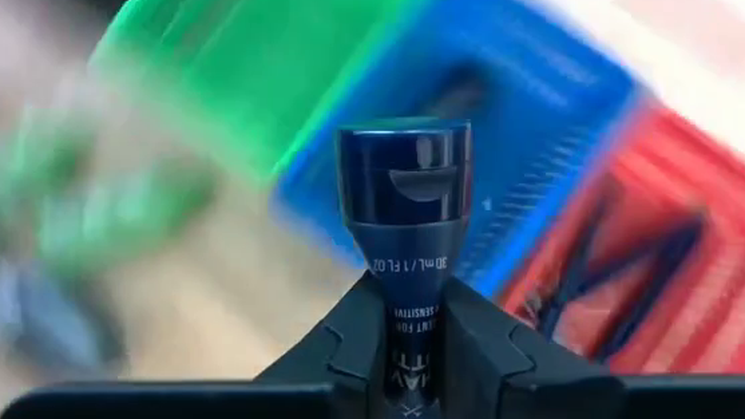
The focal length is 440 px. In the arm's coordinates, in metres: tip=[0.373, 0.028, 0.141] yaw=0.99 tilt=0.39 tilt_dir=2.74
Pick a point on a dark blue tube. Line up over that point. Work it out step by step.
Dark blue tube: pixel (405, 155)
Where the gripper would land: (415, 295)
Offset right in the image ≈ -0.003 m
Offset up in the image ≈ 0.029 m
Image right, in the arm's axes = (cos(yaw), sin(yaw)) = (cos(0.99), sin(0.99)) = (0.549, 0.836)
Image up, in the arm's axes = (-sin(yaw), cos(yaw)) = (-0.836, 0.549)
Move = offset right × image right + offset up × image up = -0.003 × (0.549, 0.836) + 0.029 × (-0.836, 0.549) = (-0.026, 0.013) m
Target = tip + move = (0.373, 0.028) + (-0.026, 0.013) = (0.347, 0.041) m
Distance to move = √((-0.026)² + 0.013²) = 0.029 m
Already lined up (within 0.02 m)? 0.029 ≥ 0.02, so no
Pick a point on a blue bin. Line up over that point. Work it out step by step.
Blue bin: pixel (559, 94)
Where the gripper would land: (415, 295)
Offset right in the image ≈ 0.081 m
Offset up in the image ≈ 0.090 m
Image right, in the arm's axes = (cos(yaw), sin(yaw)) = (cos(0.99), sin(0.99)) = (0.549, 0.836)
Image up, in the arm's axes = (-sin(yaw), cos(yaw)) = (-0.836, 0.549)
Move = offset right × image right + offset up × image up = 0.081 × (0.549, 0.836) + 0.090 × (-0.836, 0.549) = (-0.031, 0.117) m
Target = tip + move = (0.373, 0.028) + (-0.031, 0.117) = (0.342, 0.145) m
Distance to move = √((-0.031)² + 0.117²) = 0.121 m
Already lined up (within 0.02 m)? 0.121 ≥ 0.02, so no
